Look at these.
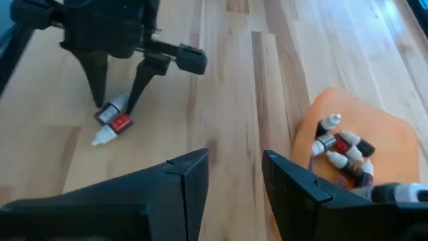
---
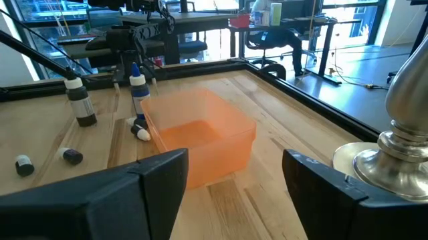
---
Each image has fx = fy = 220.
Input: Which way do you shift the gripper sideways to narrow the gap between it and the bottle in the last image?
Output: left
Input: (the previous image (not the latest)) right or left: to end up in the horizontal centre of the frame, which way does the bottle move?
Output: right
